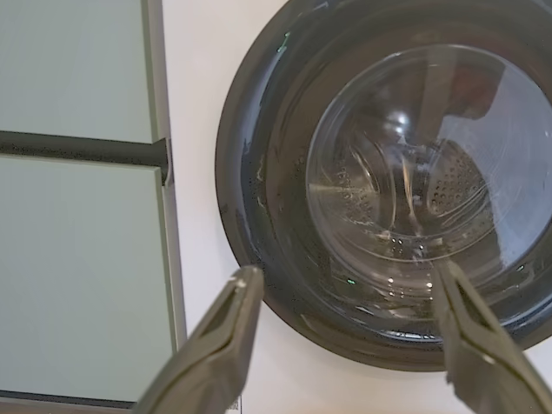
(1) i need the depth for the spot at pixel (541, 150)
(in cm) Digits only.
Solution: 43.7
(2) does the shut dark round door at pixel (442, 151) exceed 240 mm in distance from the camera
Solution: Yes
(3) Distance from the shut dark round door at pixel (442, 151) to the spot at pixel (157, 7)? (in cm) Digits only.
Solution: 33.6
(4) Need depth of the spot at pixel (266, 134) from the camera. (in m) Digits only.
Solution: 0.463
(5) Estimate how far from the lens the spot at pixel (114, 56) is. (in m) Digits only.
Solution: 0.485
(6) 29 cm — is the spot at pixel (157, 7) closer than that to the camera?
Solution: No
